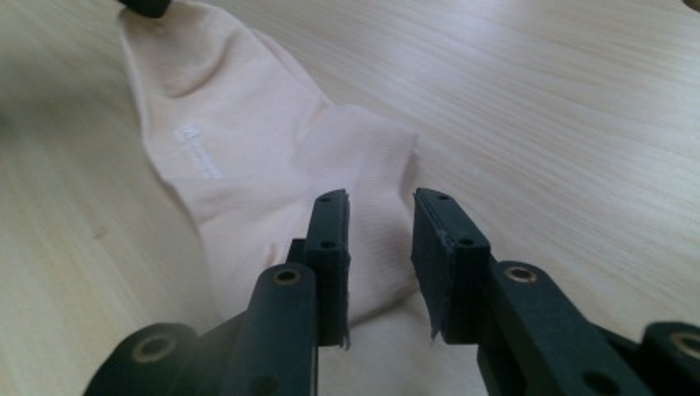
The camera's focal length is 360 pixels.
Input: Check if the surface at (245, 169) is closer to camera than the surface at (293, 286). Reply YES or NO.
Output: NO.
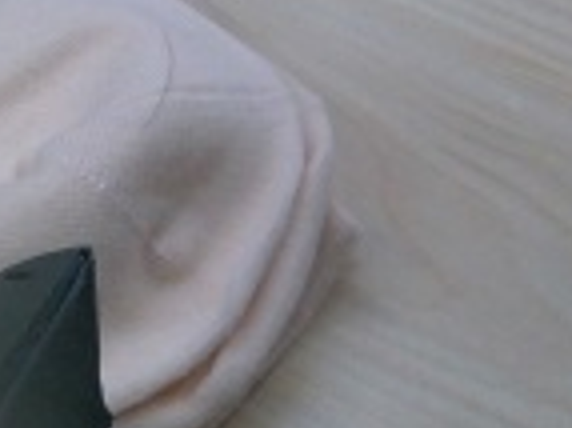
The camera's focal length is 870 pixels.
Input: Check if the cloth at (22, 202) is closer to camera than the surface at (378, 70). Reply YES or NO.
Output: YES.
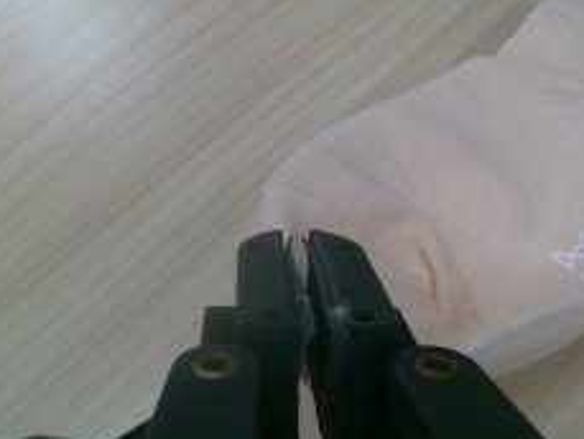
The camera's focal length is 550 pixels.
Input: Check if the sock at (529, 177) is closer to camera than the surface at (314, 312). Reply YES or NO.
Output: NO.
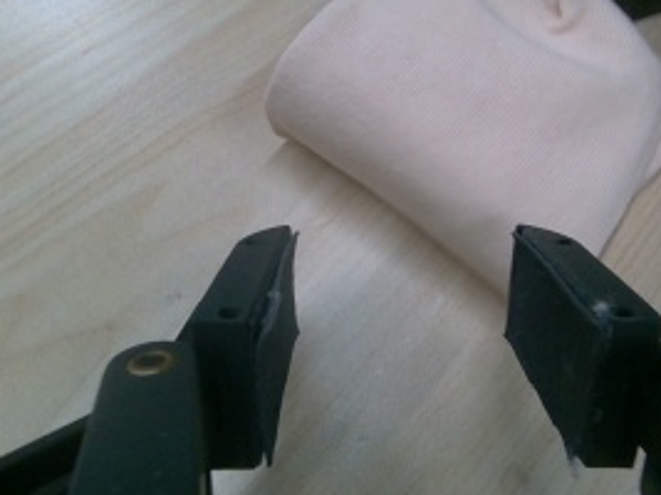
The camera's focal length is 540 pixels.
Input: Check if the surface at (592, 377) is closer to camera than the surface at (340, 478). Reply YES or NO.
Output: YES.
